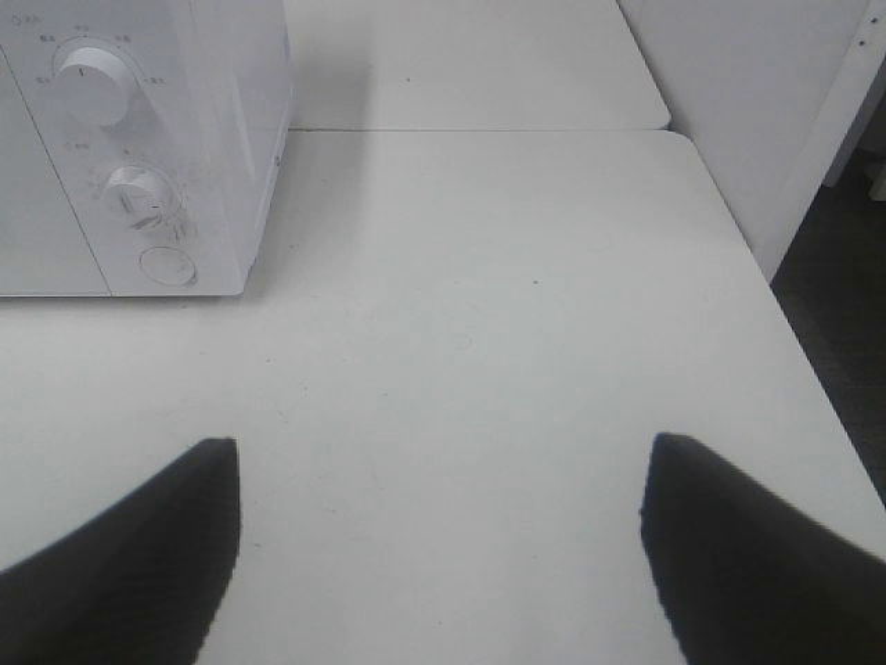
claw alignment to the microwave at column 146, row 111	left by 16.0 cm, up by 3.4 cm
remaining TCP advance to the round button at column 168, row 266	35.6 cm
the microwave approach depth from the gripper tips	30.6 cm
the round button at column 168, row 266 left-right relation to gripper	left
